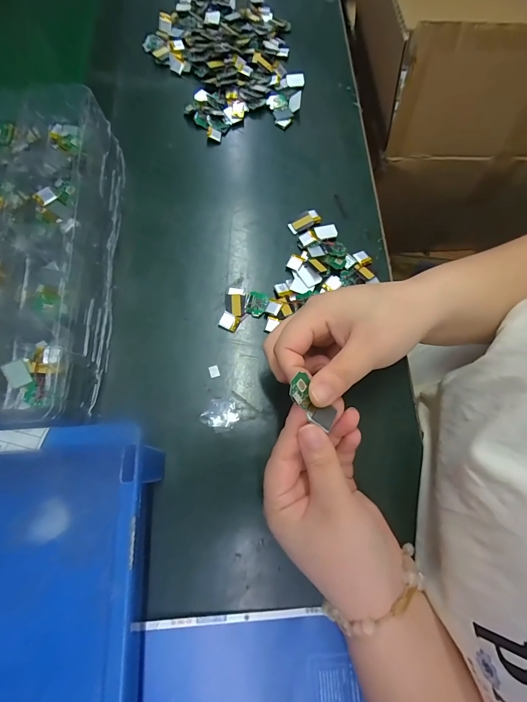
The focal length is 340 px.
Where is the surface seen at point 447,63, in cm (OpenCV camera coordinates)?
(20.3, -31.8, 37.8)

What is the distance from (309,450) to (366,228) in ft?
0.876

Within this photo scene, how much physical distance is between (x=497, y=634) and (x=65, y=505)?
0.898 feet

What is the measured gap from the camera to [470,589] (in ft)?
0.611

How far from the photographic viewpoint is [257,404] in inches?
11.82

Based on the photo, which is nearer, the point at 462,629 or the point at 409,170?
the point at 462,629

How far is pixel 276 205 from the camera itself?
369mm

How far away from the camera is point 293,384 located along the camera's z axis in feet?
0.696

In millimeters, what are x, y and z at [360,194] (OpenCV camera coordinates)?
(112, -180, 392)

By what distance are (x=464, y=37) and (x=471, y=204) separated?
254mm

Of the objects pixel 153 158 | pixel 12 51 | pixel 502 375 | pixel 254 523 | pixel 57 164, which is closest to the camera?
pixel 502 375

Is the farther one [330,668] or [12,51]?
[12,51]

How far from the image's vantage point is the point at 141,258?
0.340m

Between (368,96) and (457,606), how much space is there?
60.3 centimetres

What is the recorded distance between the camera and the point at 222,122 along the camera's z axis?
40.2 cm

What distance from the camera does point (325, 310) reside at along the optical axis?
0.233m

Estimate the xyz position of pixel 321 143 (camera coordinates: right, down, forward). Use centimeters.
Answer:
(7.0, -25.0, 41.2)

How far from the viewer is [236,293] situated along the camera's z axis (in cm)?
33.0

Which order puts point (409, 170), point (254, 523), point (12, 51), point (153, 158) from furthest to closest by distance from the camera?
point (12, 51), point (409, 170), point (153, 158), point (254, 523)

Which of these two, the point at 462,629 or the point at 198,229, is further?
the point at 198,229

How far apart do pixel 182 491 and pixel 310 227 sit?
285 millimetres

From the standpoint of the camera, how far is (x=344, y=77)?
17.54 inches

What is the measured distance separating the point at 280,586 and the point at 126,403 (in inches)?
7.40
